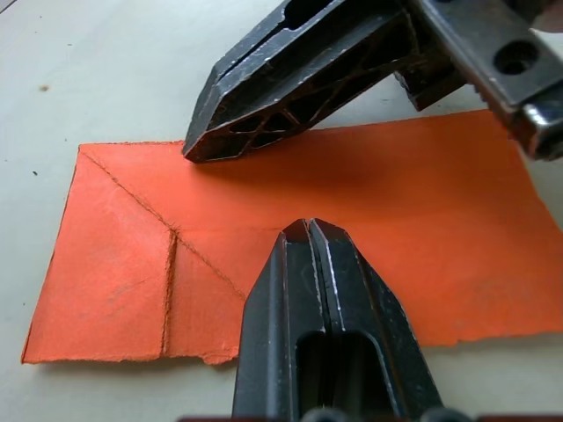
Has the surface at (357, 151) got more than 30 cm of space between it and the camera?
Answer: no
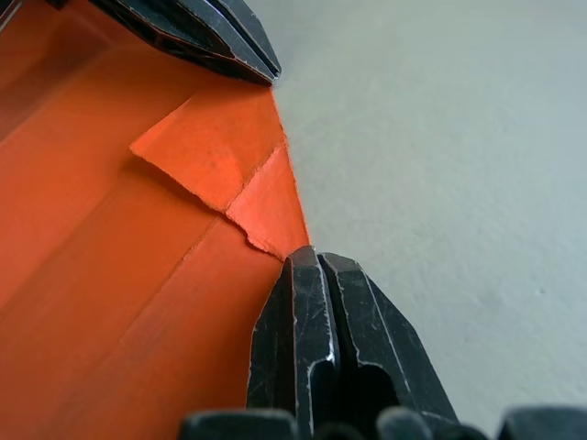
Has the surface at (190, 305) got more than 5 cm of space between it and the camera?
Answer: yes
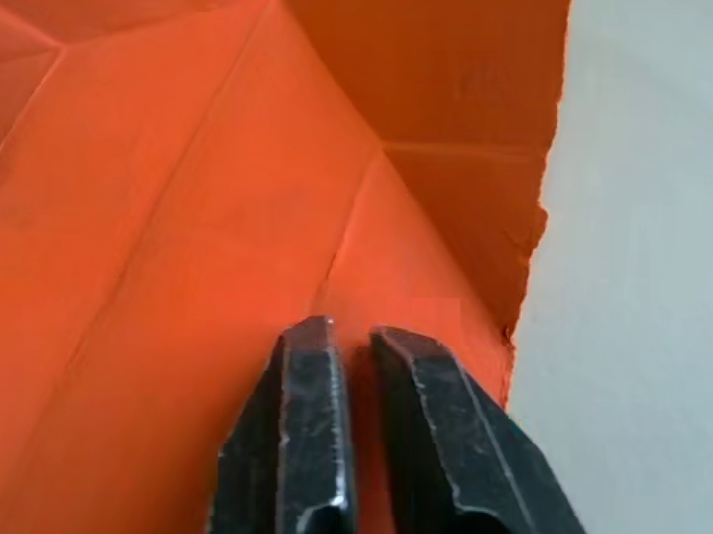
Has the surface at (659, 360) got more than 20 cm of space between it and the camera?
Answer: no
